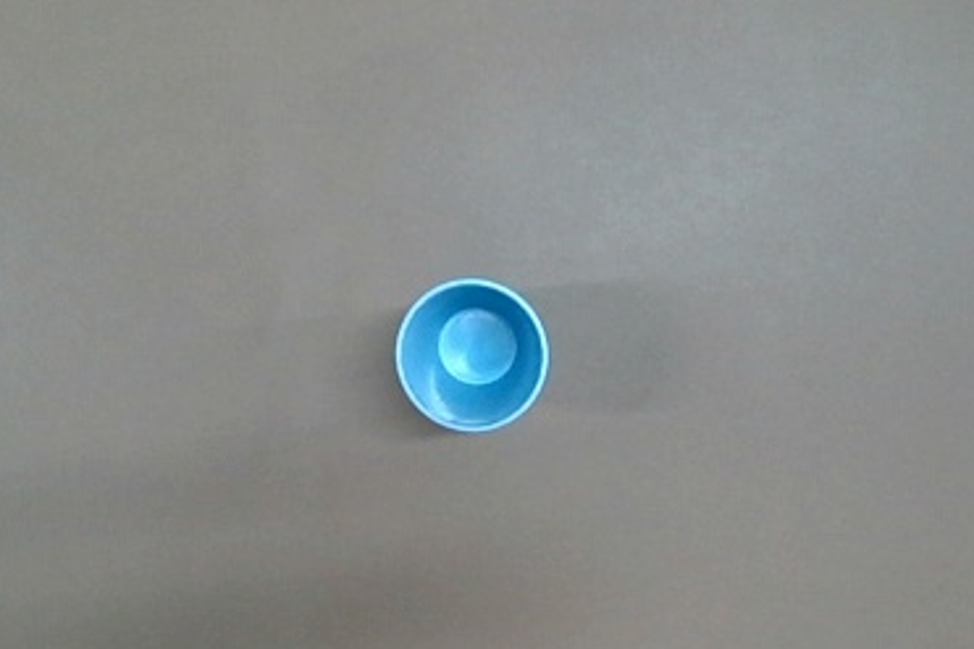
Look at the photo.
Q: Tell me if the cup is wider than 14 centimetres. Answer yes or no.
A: no
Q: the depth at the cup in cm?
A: around 63.3 centimetres
